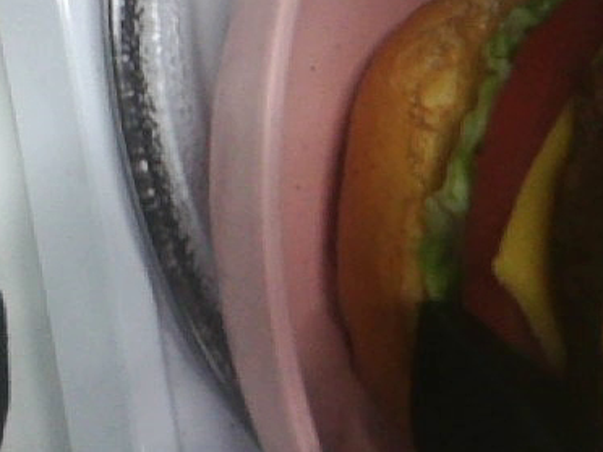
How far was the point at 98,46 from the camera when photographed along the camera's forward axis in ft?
0.42

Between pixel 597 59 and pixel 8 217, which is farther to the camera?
pixel 8 217

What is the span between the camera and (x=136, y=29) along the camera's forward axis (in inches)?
4.99

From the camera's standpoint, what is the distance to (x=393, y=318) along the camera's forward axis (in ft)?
0.44

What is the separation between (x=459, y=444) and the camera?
0.389ft

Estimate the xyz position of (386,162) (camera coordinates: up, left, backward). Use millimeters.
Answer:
(10, -14, -133)

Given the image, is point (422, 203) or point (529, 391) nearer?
point (529, 391)

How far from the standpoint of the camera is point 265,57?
0.343 feet

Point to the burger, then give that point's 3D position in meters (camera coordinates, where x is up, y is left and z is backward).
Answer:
(509, 141), at (0.013, -0.032, -0.127)

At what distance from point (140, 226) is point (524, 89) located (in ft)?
0.21

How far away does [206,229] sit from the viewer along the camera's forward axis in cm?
13.5

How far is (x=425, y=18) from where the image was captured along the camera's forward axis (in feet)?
0.47

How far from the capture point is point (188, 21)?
136 millimetres

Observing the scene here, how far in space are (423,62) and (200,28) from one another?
3.9 centimetres

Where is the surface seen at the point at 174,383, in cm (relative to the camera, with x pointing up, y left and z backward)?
(-2.7, 2.2, -14.0)

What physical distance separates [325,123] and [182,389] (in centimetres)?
5.2

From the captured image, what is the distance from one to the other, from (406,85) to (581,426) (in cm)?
6.0

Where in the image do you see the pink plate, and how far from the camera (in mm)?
[300,107], 140 mm

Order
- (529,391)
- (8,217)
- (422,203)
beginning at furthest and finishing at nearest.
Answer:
(8,217) → (422,203) → (529,391)
